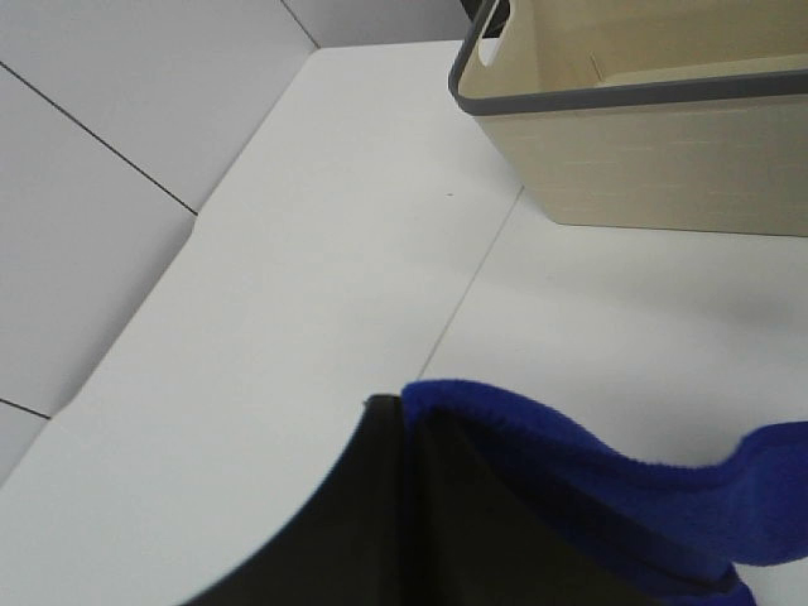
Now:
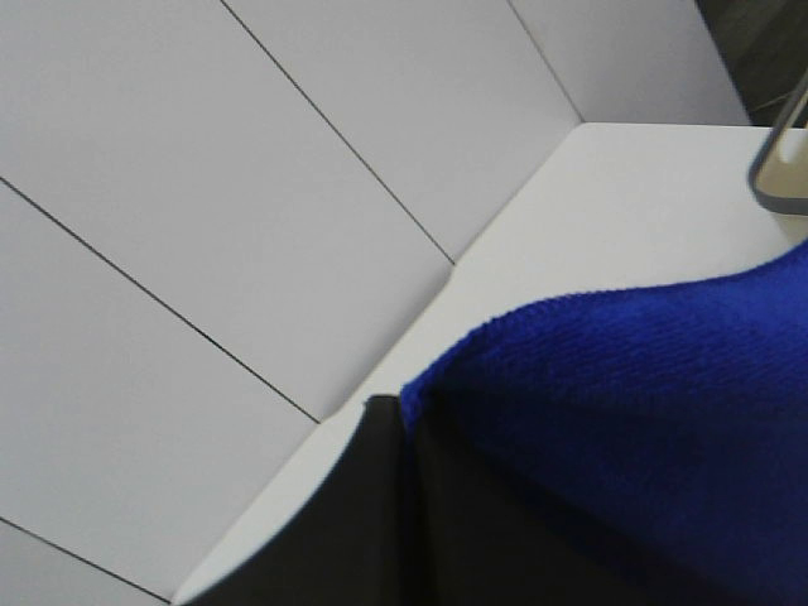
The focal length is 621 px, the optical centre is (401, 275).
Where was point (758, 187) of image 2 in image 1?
[459, 92]
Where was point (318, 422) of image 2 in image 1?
[48, 417]
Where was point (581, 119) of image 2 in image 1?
[316, 45]
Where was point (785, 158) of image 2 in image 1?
[485, 61]
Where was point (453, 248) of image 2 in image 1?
[195, 196]
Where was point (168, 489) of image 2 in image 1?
out of view
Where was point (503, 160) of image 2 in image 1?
[234, 93]
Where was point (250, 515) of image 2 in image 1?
out of view
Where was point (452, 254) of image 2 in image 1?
[193, 203]
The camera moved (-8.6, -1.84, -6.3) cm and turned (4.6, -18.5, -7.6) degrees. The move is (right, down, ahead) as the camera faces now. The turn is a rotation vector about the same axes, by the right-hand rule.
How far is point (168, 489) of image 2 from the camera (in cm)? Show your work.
In image 1: out of view, so can't triangulate
Estimated depth ~ 104.8 cm
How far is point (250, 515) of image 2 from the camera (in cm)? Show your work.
In image 1: out of view, so can't triangulate
Estimated depth ~ 110.2 cm
